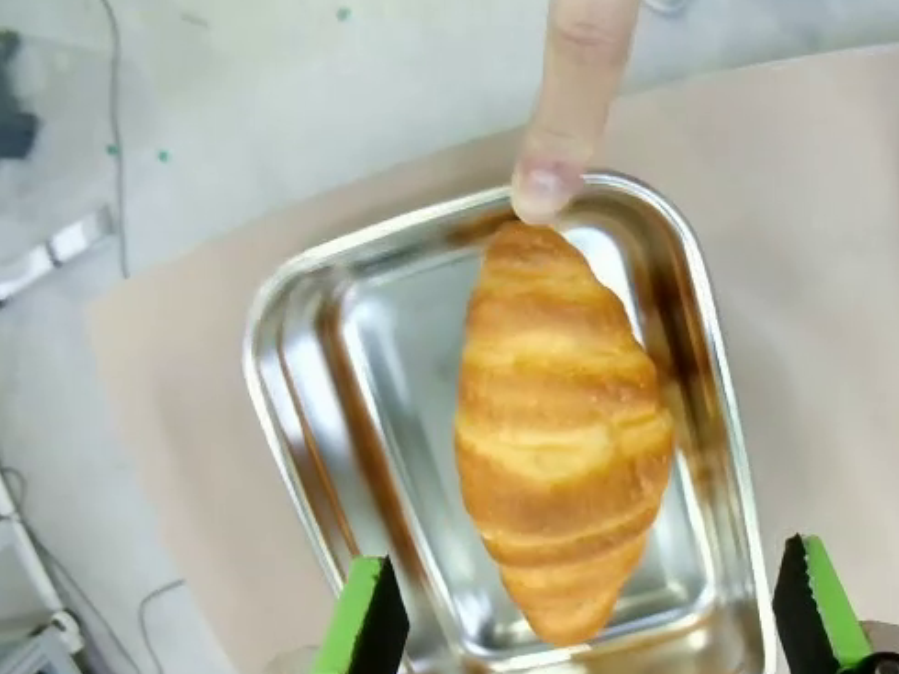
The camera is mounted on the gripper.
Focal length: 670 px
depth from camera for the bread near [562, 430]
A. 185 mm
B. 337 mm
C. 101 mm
A. 185 mm
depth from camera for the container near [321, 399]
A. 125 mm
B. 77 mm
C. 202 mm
C. 202 mm
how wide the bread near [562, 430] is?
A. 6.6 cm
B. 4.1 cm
A. 6.6 cm
